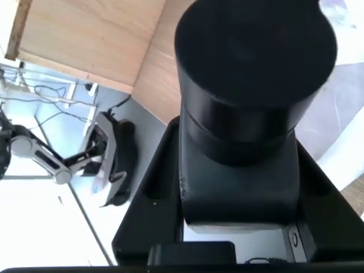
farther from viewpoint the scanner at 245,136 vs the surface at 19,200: the surface at 19,200
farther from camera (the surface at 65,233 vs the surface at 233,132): the surface at 65,233
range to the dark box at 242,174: 75 mm
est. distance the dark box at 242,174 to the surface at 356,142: 217 mm
